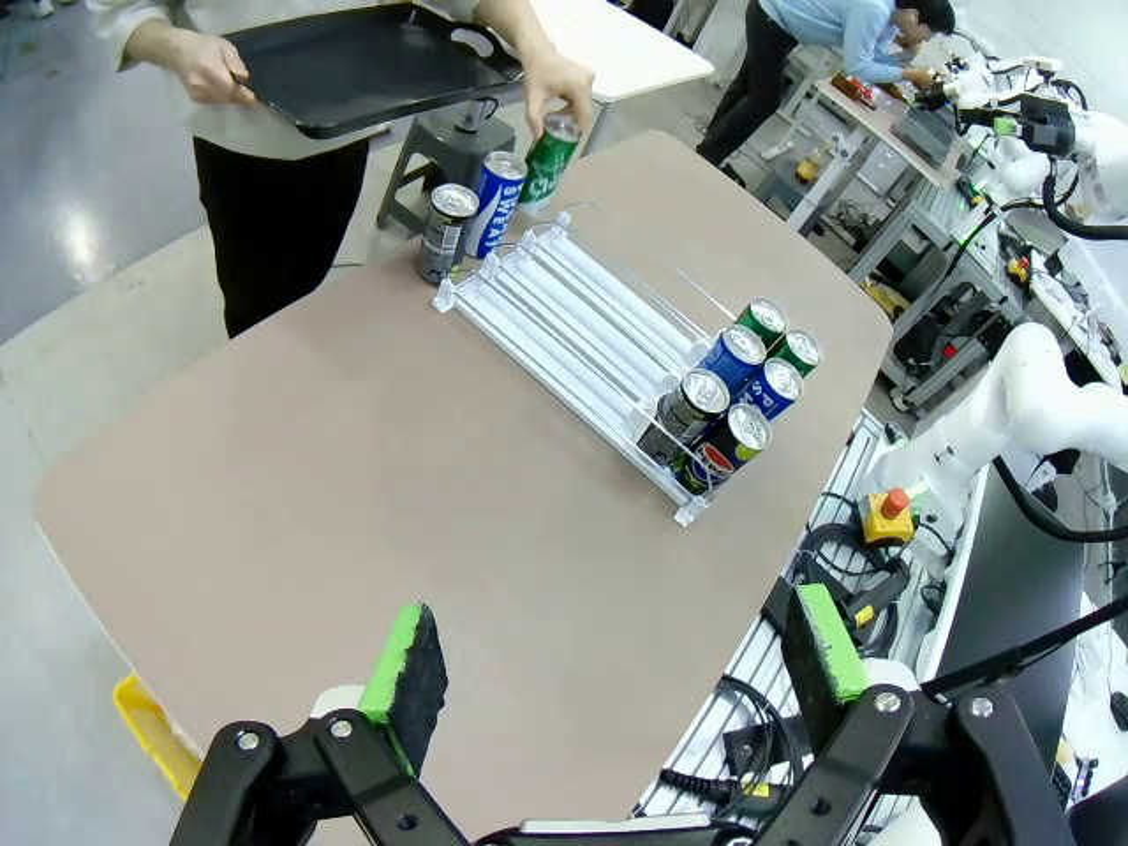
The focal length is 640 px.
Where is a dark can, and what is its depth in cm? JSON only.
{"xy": [695, 404], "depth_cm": 60.1}
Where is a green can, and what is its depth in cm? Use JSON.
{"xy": [550, 154], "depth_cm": 73.1}
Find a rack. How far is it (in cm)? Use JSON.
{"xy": [577, 318], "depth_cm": 77.0}
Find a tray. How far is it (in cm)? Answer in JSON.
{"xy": [342, 71], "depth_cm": 63.0}
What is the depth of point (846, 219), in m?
2.894
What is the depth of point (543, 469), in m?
0.650
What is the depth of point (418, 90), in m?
0.657
